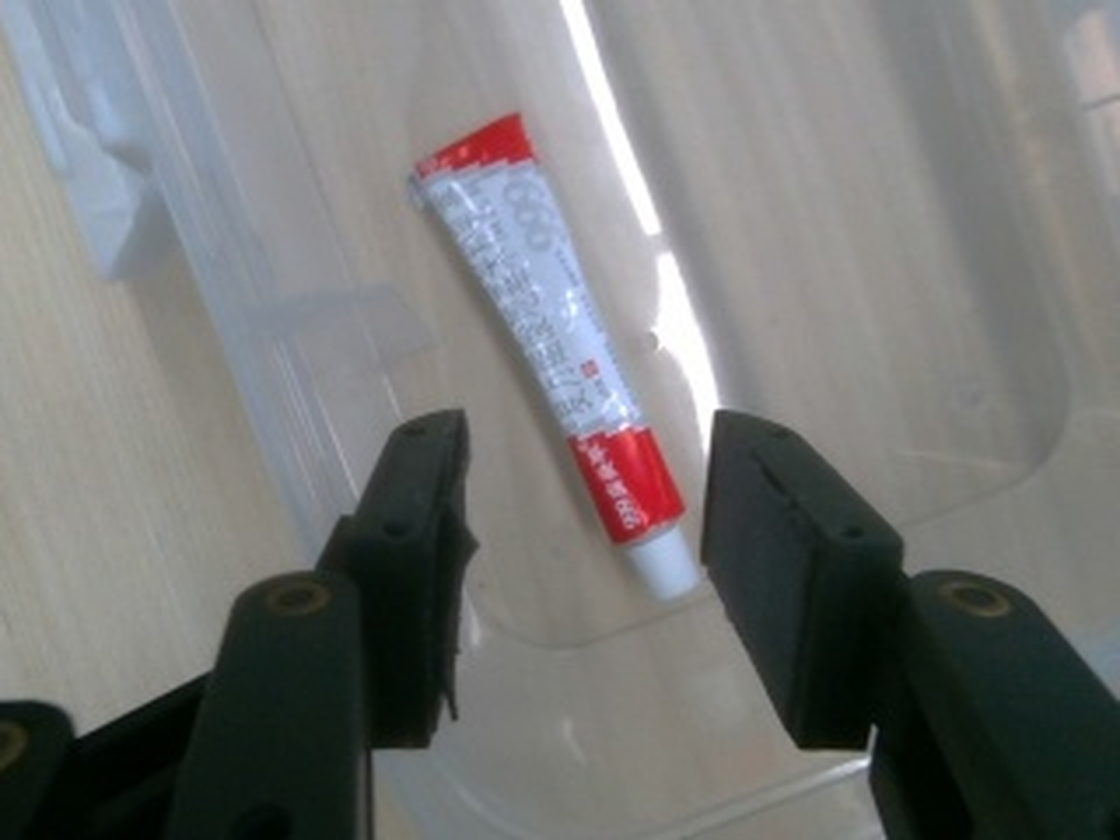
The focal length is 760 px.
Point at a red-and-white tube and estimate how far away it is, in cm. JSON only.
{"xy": [484, 183], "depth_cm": 19.3}
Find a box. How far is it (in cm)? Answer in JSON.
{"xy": [911, 201], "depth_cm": 20.7}
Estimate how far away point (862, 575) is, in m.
0.072
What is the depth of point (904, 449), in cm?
21.0
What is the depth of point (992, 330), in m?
0.209
